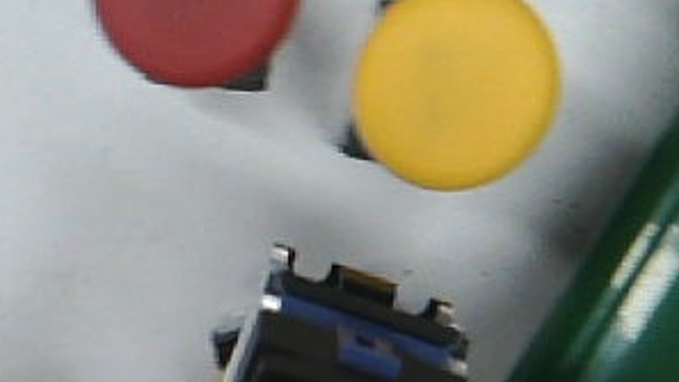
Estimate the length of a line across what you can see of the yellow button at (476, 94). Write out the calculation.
Actual size ≈ 3.6 cm
Edge pixels: (369, 41), (545, 129)
Apparent size = √((545 − 369)² + (129 − 41)²) = 197 px
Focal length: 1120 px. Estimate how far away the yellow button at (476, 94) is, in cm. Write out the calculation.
Distance from the camera = focal length × actual size / apparent size = 1120 × 3.6 / 197 = 20.5 cm
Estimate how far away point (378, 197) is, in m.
0.284
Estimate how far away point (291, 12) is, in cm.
20.5
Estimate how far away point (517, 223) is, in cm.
28.5
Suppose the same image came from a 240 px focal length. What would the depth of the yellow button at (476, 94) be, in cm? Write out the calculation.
Distance from the camera = focal length × actual size / apparent size = 240 × 3.6 / 197 = 4.4 cm
